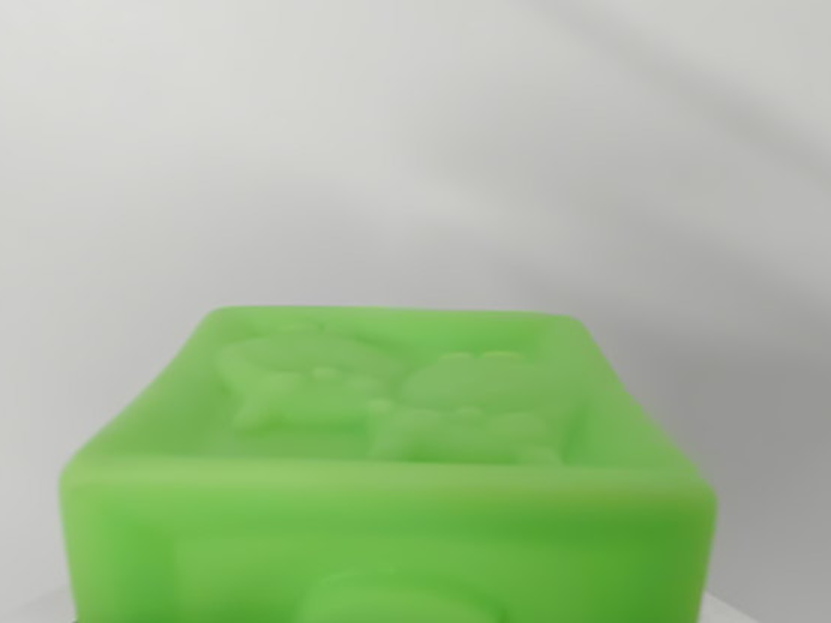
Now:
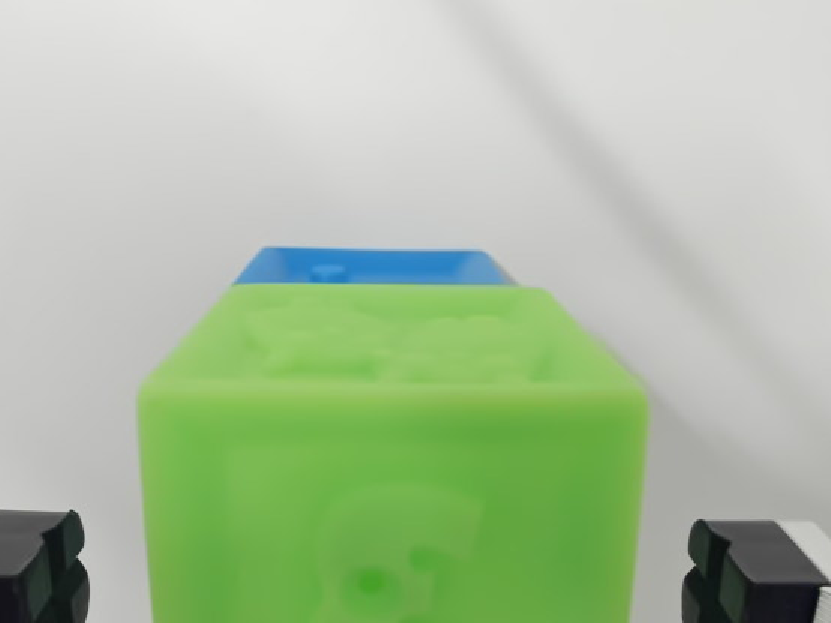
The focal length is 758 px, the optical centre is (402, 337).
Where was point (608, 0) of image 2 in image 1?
[404, 169]
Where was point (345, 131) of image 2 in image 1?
[278, 293]
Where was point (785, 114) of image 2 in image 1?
[539, 195]
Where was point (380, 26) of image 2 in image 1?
[276, 228]
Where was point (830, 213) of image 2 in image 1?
[593, 242]
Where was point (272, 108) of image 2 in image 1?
[231, 295]
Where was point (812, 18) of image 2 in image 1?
[532, 135]
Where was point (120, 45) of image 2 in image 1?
[134, 289]
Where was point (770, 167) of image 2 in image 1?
[543, 228]
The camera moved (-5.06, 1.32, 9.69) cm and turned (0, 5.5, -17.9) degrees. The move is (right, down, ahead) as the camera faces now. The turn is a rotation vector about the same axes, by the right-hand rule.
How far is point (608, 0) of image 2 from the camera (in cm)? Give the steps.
Same point in image 1: (404, 169)
Lens distortion: small
Without the rotation = (404, 169) rotated by (0, -5.5, 17.9) degrees = (384, 166)
Disparity in x = 384 - 608 = -224 px
Pixels from centre = 384 - 402 = -18 px
Depth = (focal length * move right - pixels from centre * move ahead) / disparity = (758 * (-5.06) - (-18) * 9.69) / (-224) = (-3835.48 - (-174.42)) / (-224) = -3661.06 / (-224) = 16.3 cm
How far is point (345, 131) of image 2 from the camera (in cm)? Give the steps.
Same point in image 1: (278, 293)
Lens distortion: small
Without the rotation = (278, 293) rotated by (0, -5.5, 17.9) degrees = (223, 244)
Disparity in x = 223 - 345 = -122 px
Pixels from centre = 223 - 402 = -179 px
Depth = (focal length * move right - pixels from centre * move ahead) / disparity = (758 * (-5.06) - (-179) * 9.69) / (-122) = (-3835.48 - (-1734.51)) / (-122) = -2100.97 / (-122) = 17.2 cm
